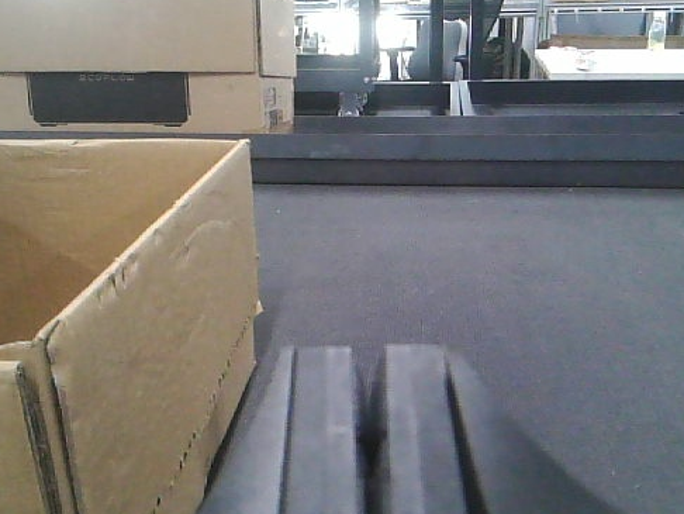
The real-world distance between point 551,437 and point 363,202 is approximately 51.8 centimetres.
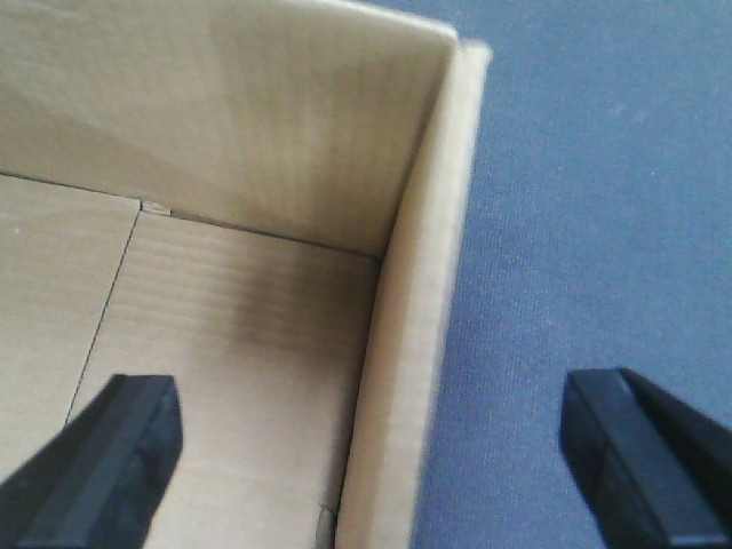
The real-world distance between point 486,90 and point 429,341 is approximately 33.1 centimetres.
